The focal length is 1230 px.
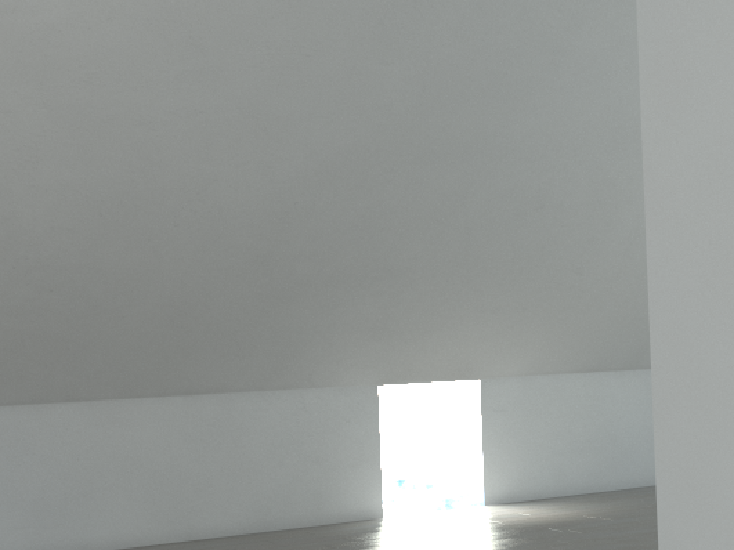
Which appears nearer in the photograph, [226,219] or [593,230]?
[226,219]

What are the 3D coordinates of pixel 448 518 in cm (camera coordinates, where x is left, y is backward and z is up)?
(-54, -813, -163)

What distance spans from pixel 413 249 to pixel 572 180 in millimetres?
1010

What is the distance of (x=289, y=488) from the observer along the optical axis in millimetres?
7941

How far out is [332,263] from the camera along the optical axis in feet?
23.1

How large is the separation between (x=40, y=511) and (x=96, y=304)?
1.41m

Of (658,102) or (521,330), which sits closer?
(658,102)

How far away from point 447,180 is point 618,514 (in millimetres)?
2746

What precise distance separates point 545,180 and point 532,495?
2.82m

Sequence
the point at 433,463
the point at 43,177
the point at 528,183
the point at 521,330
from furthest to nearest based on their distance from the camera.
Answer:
the point at 433,463 → the point at 521,330 → the point at 528,183 → the point at 43,177

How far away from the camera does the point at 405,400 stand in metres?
21.8

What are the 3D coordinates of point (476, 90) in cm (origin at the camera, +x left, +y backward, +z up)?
(-55, -629, 94)

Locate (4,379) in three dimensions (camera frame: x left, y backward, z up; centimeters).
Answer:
(204, -686, -59)

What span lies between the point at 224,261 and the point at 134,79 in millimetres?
1500

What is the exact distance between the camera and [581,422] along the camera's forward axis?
362 inches

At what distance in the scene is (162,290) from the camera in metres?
6.71

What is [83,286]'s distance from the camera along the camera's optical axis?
645 cm

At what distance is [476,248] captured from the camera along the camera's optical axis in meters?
7.42

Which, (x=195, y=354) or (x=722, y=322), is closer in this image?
(x=722, y=322)

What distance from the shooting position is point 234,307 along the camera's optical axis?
7.06 m

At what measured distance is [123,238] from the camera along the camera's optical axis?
247 inches

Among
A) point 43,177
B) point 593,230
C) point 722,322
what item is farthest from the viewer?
point 593,230

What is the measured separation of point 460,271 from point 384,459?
47.6ft
